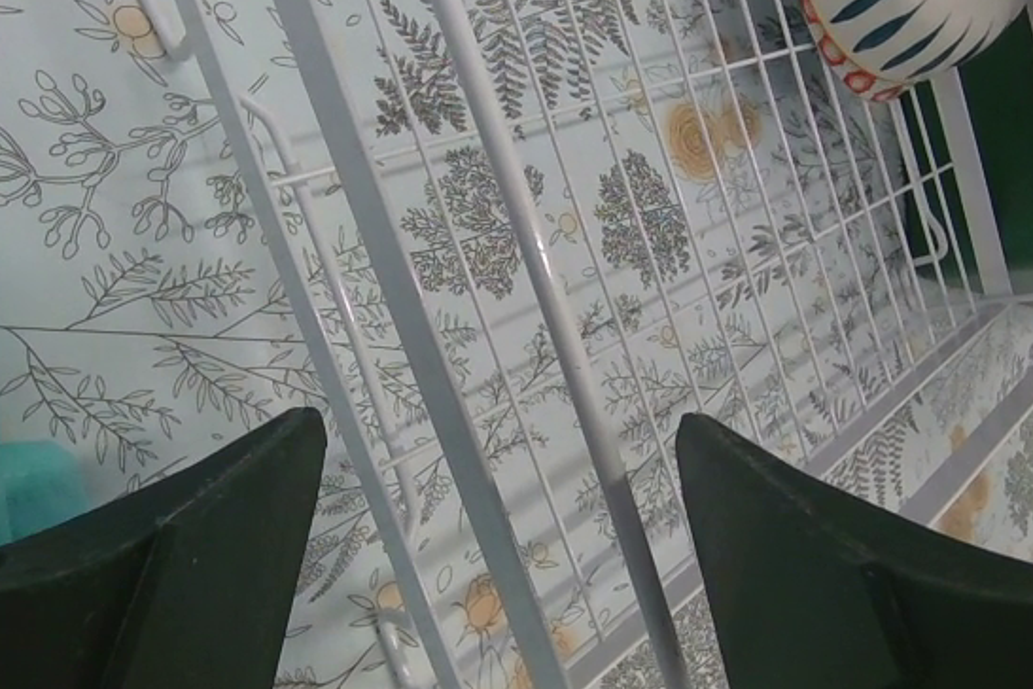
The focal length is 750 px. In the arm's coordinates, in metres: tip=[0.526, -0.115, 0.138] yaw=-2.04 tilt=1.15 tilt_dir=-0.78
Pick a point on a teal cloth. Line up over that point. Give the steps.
Teal cloth: pixel (42, 477)
Where the gripper would land: (498, 427)
Gap right in the image ≈ -0.074 m
Gap up in the image ≈ -0.012 m
Image right, in the arm's axes = (cos(yaw), sin(yaw)) = (cos(-2.04), sin(-2.04)) = (-0.452, -0.892)
Image up, in the arm's axes = (-sin(yaw), cos(yaw)) = (0.892, -0.452)
Move = gap right × image right + gap up × image up = -0.074 × (-0.452, -0.892) + (-0.012) × (0.892, -0.452) = (0.023, 0.071) m
New position = tip + move = (0.526, -0.115) + (0.023, 0.071) = (0.549, -0.044) m
Distance to move = √(0.023² + 0.071²) = 0.075 m
Lined up to begin with (within 0.02 m)? 0.075 ≥ 0.02, so no
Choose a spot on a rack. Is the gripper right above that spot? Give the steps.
Rack: pixel (787, 320)
Where the gripper would land: (498, 427)
Gap right in the image ≈ 0.259 m
Gap up in the image ≈ 0.071 m
Image right, in the arm's axes = (cos(yaw), sin(yaw)) = (cos(-2.04), sin(-2.04)) = (-0.452, -0.892)
Image up, in the arm's axes = (-sin(yaw), cos(yaw)) = (0.892, -0.452)
Move = gap right × image right + gap up × image up = 0.259 × (-0.452, -0.892) + 0.071 × (0.892, -0.452) = (-0.054, -0.263) m
New position = tip + move = (0.526, -0.115) + (-0.054, -0.263) = (0.472, -0.378) m
Distance to move = √((-0.054)² + (-0.263)²) = 0.268 m
Lined up (within 0.02 m)? 0.268 ≥ 0.02, so no
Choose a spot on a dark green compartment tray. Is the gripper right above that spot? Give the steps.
Dark green compartment tray: pixel (1001, 80)
Where the gripper would land: (498, 427)
Gap right in the image ≈ 0.348 m
Gap up in the image ≈ 0.202 m
Image right, in the arm's axes = (cos(yaw), sin(yaw)) = (cos(-2.04), sin(-2.04)) = (-0.452, -0.892)
Image up, in the arm's axes = (-sin(yaw), cos(yaw)) = (0.892, -0.452)
Move = gap right × image right + gap up × image up = 0.348 × (-0.452, -0.892) + 0.202 × (0.892, -0.452) = (0.023, -0.402) m
New position = tip + move = (0.526, -0.115) + (0.023, -0.402) = (0.549, -0.517) m
Distance to move = √(0.023² + (-0.402)²) = 0.403 m
Lined up (within 0.02 m)? 0.403 ≥ 0.02, so no
